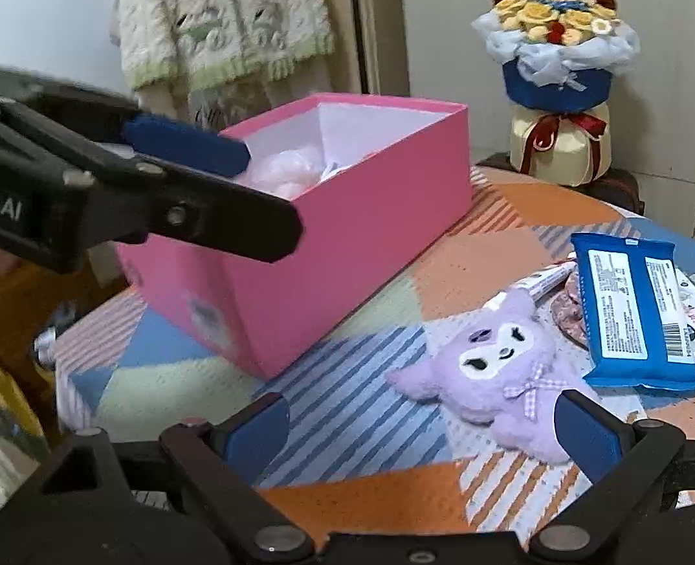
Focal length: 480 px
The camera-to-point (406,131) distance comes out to 47.6 centimetres.
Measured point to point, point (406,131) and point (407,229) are 13.8 centimetres apart.
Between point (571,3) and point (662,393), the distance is 66.6 centimetres.
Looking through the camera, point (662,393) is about 25.1 centimetres away.
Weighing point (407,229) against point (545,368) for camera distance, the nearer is point (545,368).
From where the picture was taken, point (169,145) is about 18.1 centimetres away.
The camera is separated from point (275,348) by 31.7 centimetres.
